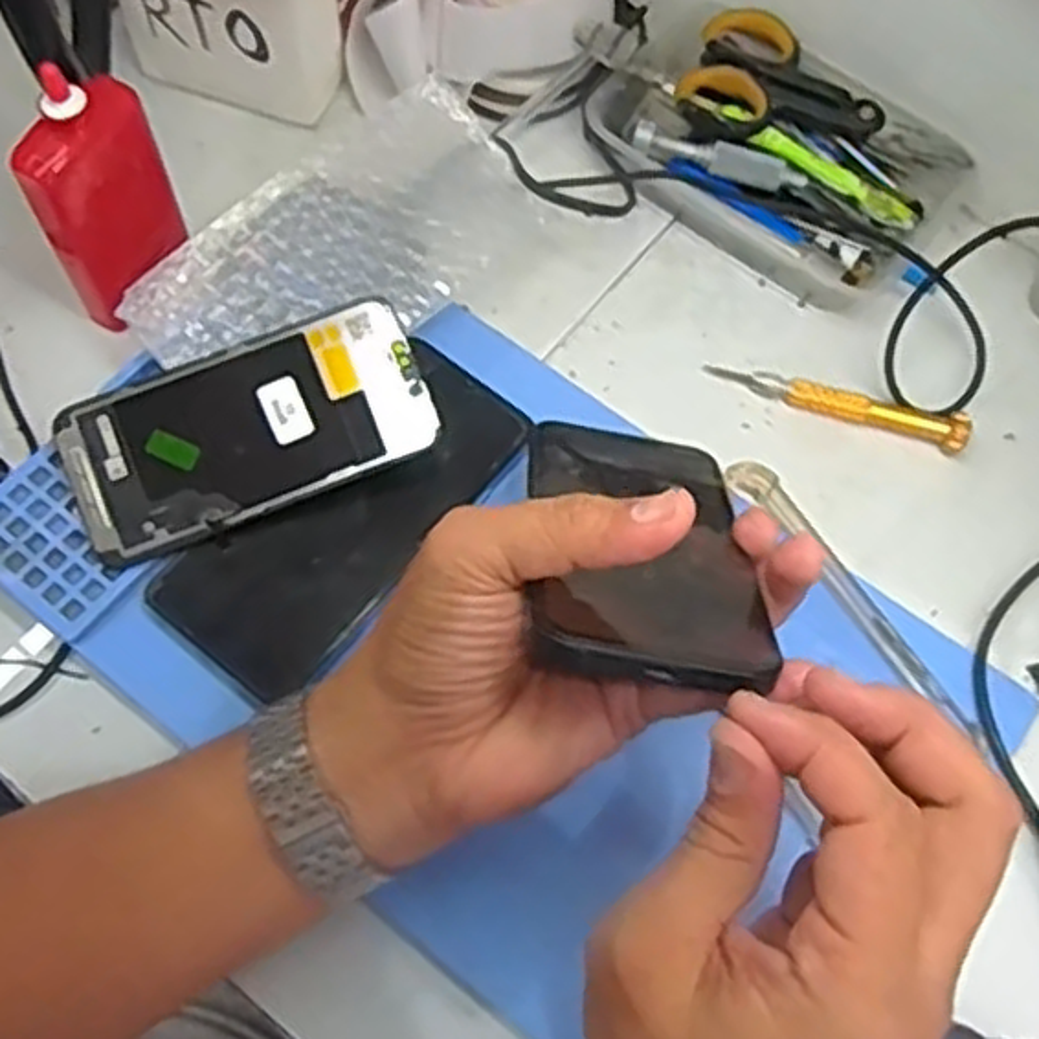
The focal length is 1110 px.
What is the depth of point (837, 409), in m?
0.492
